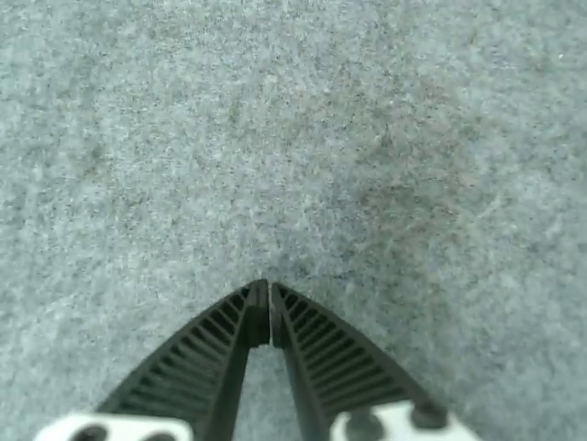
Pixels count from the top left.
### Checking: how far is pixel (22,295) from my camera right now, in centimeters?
15.0 cm.

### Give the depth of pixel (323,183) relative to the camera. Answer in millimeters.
168 mm.

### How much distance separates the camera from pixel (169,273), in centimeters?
15.5 cm.

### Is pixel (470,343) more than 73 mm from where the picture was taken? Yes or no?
Yes.

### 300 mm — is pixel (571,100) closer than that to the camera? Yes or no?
Yes.

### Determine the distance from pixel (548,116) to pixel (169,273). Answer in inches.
6.8 in.

